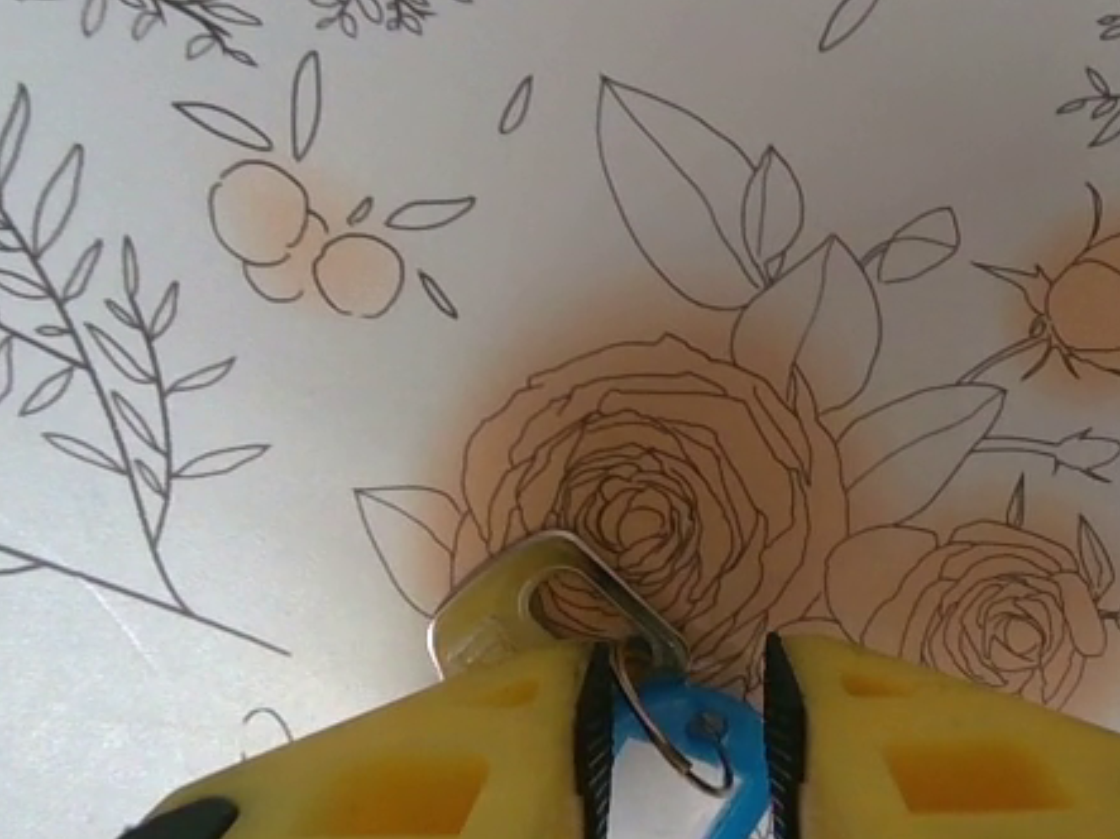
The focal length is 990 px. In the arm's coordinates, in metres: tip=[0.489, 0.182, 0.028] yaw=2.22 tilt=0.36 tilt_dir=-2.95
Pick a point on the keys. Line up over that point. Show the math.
Keys: at (721, 787)
Where the gripper would land: (672, 636)
Error right in the picture: about 0.005 m
Error up in the picture: about -0.018 m
Picture right, in the arm's axes = (cos(yaw), sin(yaw)) = (cos(2.22), sin(2.22)) = (-0.605, 0.797)
Picture up, in the arm's axes = (-sin(yaw), cos(yaw)) = (-0.797, -0.605)
Move = error right * picture right + error up * picture up = 0.005 * (-0.605, 0.797) + (-0.018) * (-0.797, -0.605) = (0.011, 0.015) m
New position = tip + move = (0.489, 0.182) + (0.011, 0.015) = (0.500, 0.197) m
Length of the move = sqrt(0.011^2 + 0.015^2) = 0.019 m
Lined up already (within 0.02 m)? 0.019 < 0.02, so yes
